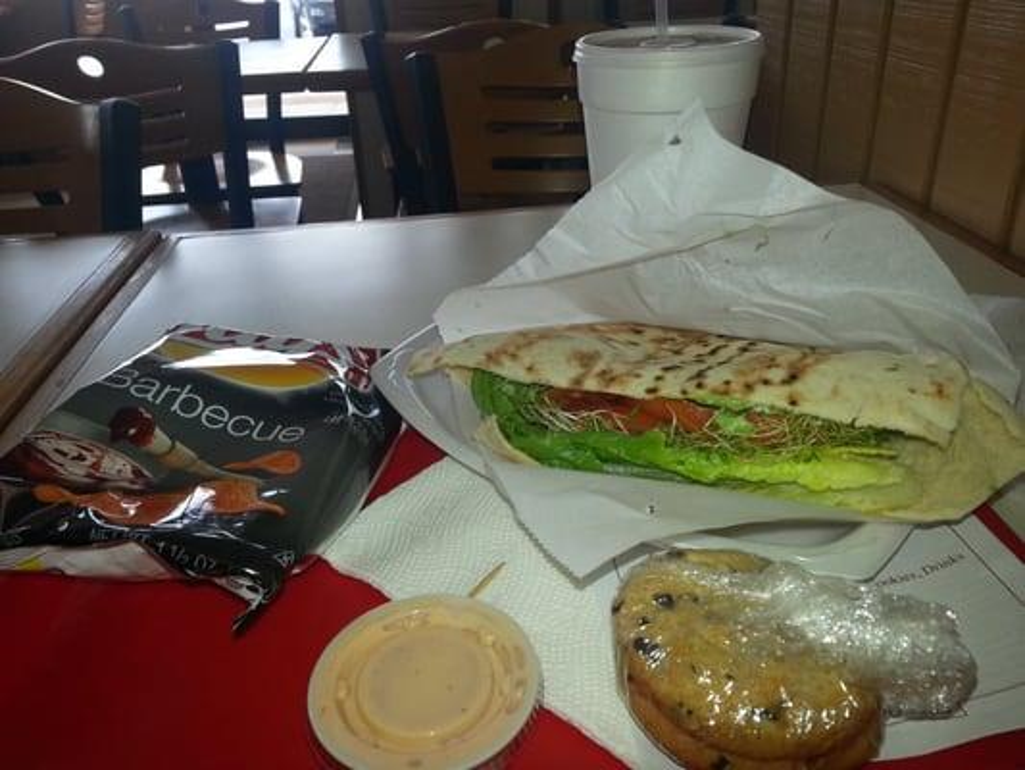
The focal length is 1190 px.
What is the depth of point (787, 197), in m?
0.49
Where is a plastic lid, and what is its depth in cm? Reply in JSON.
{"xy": [670, 47], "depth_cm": 59.7}
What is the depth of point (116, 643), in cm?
40.4
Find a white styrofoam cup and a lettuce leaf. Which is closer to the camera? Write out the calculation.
White styrofoam cup: pixel (662, 85), depth ≈ 58.8 cm
Lettuce leaf: pixel (679, 455), depth ≈ 45.8 cm
Comparison: 45.8 < 58.8
Answer: lettuce leaf
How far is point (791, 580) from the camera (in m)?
0.39
